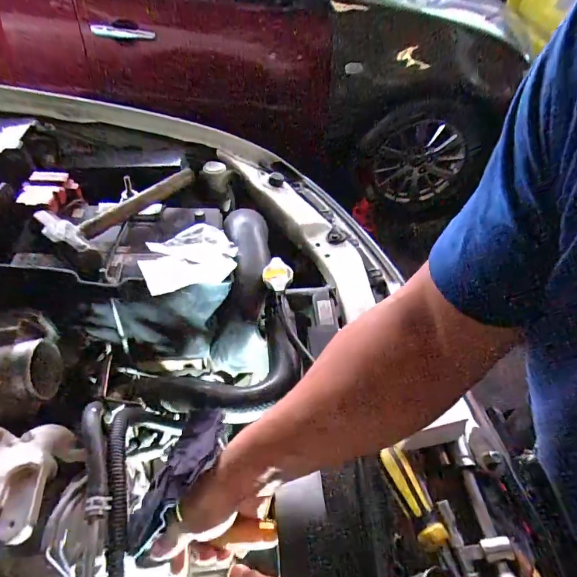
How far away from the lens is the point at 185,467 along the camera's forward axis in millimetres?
381

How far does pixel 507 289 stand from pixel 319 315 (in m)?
0.299

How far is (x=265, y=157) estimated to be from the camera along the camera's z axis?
0.853 m

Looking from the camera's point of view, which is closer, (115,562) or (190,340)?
(115,562)

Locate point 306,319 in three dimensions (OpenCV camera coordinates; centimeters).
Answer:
(2.5, 4.3, 57.3)

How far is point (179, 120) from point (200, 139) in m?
0.052

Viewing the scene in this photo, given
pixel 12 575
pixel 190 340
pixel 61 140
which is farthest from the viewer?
pixel 61 140

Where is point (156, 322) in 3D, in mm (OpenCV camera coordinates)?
(-203, 53, 625)

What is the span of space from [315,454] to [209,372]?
407 mm

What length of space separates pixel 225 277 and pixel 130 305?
5.88 inches

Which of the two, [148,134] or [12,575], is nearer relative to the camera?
[12,575]

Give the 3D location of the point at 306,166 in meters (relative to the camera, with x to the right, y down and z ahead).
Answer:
(0.040, -0.272, 0.902)

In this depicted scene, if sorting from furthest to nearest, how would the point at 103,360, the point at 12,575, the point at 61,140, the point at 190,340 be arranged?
the point at 61,140, the point at 190,340, the point at 103,360, the point at 12,575

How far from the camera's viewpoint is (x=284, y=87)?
2.192 feet

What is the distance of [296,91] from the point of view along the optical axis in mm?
686

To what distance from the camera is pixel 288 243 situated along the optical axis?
0.706m

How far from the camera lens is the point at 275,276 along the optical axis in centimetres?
56.4

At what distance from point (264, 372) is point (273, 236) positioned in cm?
24.0

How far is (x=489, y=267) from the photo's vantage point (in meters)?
0.305

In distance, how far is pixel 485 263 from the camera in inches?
11.94

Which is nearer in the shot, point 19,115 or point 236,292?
point 236,292

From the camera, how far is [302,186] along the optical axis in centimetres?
87.7

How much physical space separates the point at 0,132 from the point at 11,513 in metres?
0.641
